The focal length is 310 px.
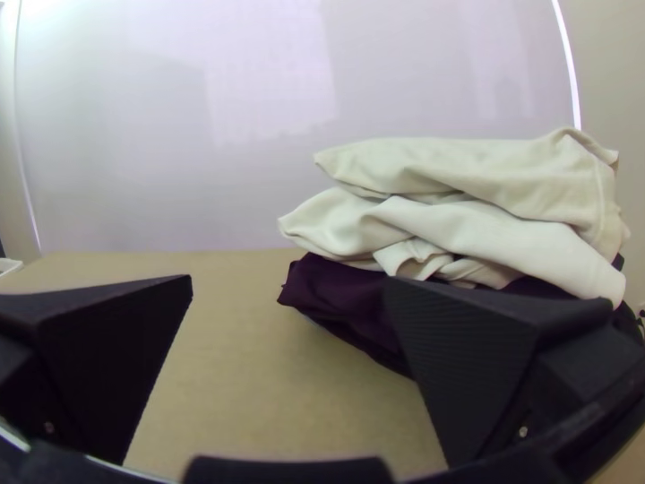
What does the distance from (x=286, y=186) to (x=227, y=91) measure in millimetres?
258

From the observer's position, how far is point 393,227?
0.234 meters

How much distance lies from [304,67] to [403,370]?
593 millimetres

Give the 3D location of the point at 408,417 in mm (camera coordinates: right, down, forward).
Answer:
(69, 135, 202)

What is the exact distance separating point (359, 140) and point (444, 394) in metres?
0.606

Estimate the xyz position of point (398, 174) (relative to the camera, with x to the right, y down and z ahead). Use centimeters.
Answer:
(6.4, -5.5, 24.6)

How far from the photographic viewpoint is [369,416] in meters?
0.210

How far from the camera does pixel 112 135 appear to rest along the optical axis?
0.675 meters

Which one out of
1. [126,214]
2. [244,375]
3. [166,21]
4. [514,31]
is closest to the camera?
[244,375]

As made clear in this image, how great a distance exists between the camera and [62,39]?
22.64 inches

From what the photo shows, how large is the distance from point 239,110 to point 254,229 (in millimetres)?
278

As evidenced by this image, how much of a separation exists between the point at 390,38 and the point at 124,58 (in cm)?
69.4

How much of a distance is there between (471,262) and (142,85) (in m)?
0.817

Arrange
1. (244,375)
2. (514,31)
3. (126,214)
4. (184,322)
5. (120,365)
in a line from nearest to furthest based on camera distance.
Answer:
(120,365)
(244,375)
(184,322)
(514,31)
(126,214)

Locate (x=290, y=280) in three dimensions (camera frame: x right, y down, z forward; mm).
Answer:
(-31, 38, 303)

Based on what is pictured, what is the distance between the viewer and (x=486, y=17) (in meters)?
0.482

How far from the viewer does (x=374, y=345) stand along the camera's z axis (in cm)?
26.7

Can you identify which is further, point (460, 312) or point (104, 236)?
point (104, 236)

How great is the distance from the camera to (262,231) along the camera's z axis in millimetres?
715

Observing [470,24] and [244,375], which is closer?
[244,375]

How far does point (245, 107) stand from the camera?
61.9 cm

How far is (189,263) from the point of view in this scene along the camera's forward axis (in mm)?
553

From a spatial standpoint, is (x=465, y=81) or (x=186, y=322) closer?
(x=186, y=322)
